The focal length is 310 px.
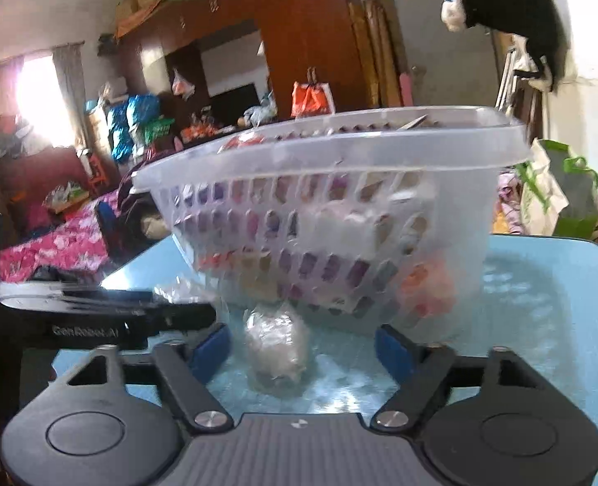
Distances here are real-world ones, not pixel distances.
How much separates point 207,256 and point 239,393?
114 millimetres

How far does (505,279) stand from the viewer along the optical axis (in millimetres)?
207

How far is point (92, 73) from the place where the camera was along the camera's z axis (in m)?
2.818

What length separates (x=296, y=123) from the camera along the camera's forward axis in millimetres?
331

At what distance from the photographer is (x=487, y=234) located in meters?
0.135

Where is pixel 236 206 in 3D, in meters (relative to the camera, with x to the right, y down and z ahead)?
(-0.039, -0.023, 0.190)

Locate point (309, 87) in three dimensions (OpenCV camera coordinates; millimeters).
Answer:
(81, -1230, 2219)

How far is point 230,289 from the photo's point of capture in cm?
25.0

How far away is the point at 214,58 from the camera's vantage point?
2.910 metres

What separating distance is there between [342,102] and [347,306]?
7.743 ft

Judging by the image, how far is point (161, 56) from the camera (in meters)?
2.625

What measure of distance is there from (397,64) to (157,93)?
8.185ft

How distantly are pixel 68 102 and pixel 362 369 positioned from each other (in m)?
4.122

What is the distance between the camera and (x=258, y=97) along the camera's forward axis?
9.224ft

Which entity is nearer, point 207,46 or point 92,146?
point 207,46

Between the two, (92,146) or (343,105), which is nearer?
(343,105)

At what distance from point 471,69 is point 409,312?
2.657 meters

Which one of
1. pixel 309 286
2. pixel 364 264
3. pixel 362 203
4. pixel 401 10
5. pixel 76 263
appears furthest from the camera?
pixel 401 10

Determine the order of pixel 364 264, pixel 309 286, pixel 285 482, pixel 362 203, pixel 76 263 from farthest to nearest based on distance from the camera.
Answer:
pixel 76 263 → pixel 309 286 → pixel 364 264 → pixel 362 203 → pixel 285 482

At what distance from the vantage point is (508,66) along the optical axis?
1.184m

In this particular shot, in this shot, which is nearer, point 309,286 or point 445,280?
point 445,280

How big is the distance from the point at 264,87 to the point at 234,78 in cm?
40.8

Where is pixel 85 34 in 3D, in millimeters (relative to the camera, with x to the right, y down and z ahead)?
(-2756, -2729, 2556)
